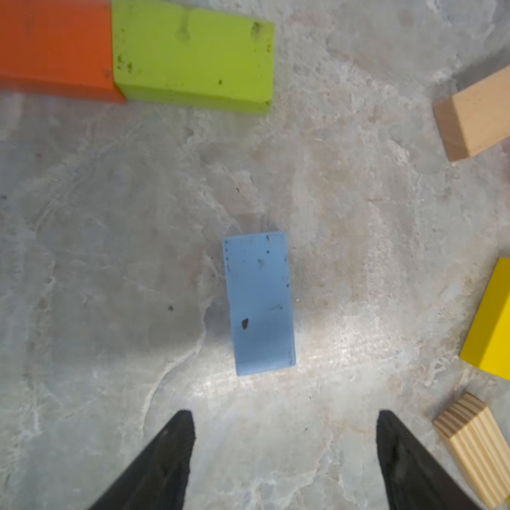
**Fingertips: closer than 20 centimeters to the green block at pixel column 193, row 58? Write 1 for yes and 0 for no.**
1

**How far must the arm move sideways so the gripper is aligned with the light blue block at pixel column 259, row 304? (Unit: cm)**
1.2 centimeters to the left

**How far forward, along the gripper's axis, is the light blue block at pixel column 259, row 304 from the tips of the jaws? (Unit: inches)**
1.7 inches

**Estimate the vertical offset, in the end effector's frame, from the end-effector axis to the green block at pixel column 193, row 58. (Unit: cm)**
10.4 centimeters up

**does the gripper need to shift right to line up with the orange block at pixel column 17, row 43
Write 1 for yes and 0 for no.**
0

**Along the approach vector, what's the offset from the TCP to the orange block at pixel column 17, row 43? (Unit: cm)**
6.1 centimeters

